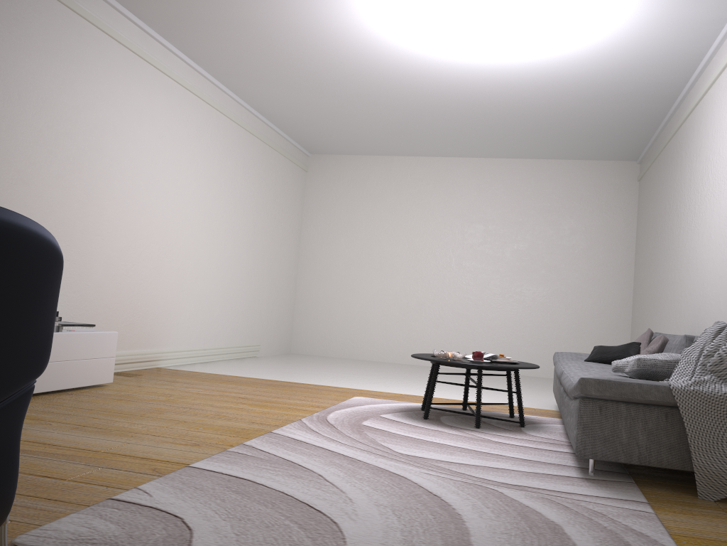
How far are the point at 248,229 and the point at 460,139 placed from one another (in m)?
3.14

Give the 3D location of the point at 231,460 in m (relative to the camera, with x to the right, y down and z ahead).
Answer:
(-0.72, 0.85, 2.86)

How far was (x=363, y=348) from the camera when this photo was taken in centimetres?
975

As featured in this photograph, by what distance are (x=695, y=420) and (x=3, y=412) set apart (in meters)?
2.94

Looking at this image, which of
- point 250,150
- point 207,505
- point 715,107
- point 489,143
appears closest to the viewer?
point 207,505

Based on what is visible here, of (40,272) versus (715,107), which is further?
(715,107)

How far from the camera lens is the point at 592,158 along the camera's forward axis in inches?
359

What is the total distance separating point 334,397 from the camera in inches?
208

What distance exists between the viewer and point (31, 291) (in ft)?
2.20

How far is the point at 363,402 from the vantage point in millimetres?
4997

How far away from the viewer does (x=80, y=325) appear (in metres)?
4.57

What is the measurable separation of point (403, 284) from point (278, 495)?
7370 mm

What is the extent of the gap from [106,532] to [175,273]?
16.4 ft

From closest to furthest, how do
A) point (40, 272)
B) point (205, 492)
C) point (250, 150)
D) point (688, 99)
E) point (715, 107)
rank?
point (40, 272)
point (205, 492)
point (715, 107)
point (688, 99)
point (250, 150)

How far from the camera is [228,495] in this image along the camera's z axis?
2.34m

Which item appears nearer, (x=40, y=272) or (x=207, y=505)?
(x=40, y=272)

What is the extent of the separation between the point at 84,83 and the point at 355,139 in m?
4.48

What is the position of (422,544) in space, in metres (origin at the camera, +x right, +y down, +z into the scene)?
(0.11, 0.86, 1.99)

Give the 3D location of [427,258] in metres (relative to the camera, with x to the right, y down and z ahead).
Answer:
(0.60, -0.23, 9.64)

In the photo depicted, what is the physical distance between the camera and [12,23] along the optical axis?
4.41m

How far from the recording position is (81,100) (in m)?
5.12

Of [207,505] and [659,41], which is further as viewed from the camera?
[659,41]

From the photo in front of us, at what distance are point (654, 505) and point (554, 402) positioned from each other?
11.6ft
